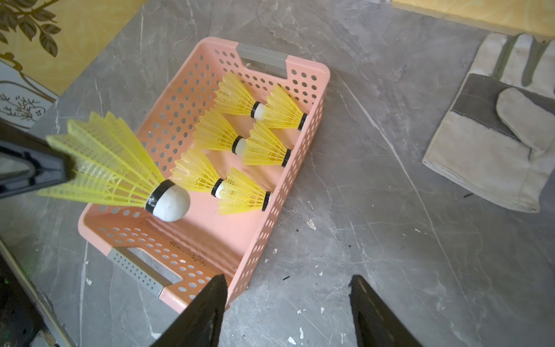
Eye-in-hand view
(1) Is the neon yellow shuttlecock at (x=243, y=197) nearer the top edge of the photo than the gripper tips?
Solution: yes
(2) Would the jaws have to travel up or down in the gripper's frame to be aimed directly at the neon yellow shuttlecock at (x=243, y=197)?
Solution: down
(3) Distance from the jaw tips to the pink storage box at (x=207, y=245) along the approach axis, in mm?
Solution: 149 mm
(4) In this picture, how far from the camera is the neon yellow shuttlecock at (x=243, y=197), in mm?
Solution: 259 mm
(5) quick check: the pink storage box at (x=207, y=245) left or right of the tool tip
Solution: left
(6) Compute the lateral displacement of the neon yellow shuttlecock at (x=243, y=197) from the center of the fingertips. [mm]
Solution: left: 55 mm
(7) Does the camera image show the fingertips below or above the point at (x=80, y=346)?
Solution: above
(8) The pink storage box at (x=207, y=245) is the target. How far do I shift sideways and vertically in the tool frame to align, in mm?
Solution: left: 114 mm; down: 125 mm
